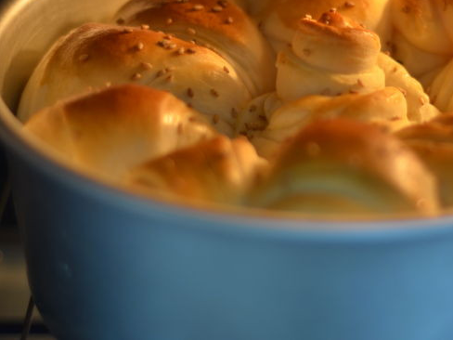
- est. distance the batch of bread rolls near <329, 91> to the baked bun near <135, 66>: 6.0 centimeters
